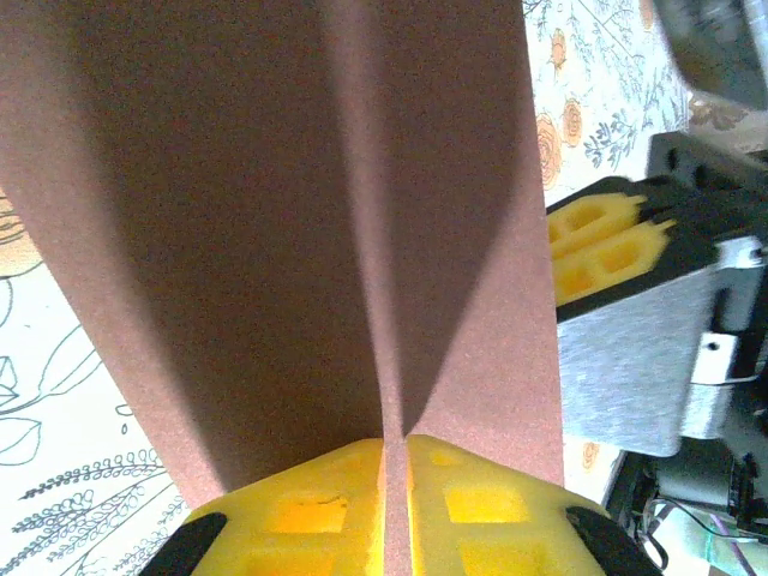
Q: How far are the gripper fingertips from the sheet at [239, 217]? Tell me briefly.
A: The distance separating the sheet at [239, 217] from the fingertips is 5.6 cm.
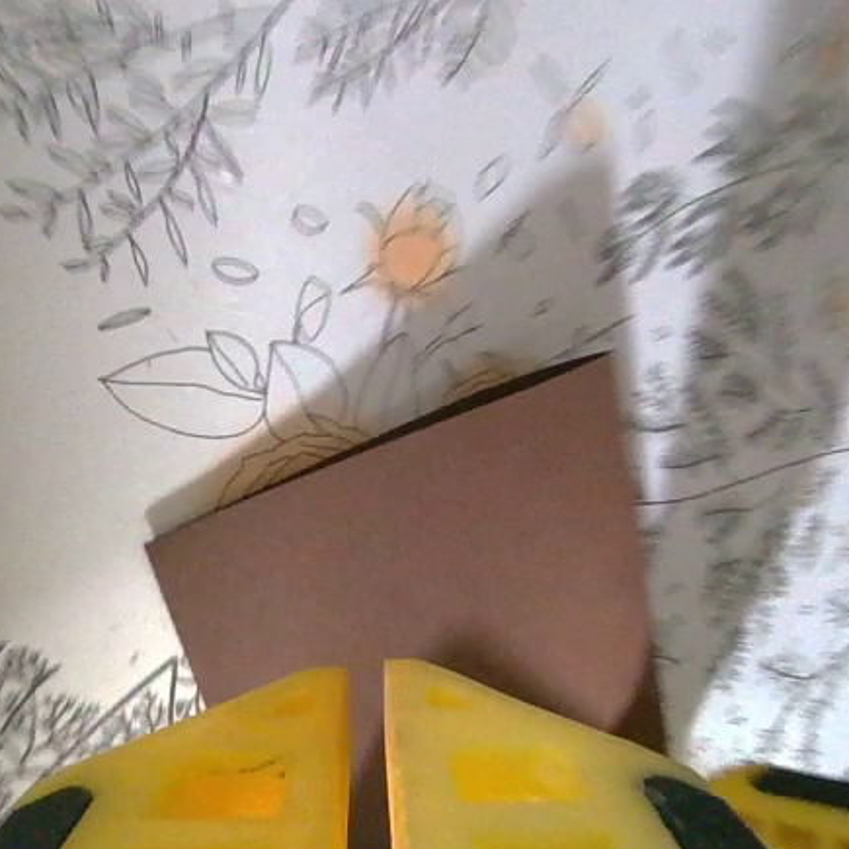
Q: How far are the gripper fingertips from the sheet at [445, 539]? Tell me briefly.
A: The distance separating the sheet at [445, 539] from the fingertips is 5.2 cm.
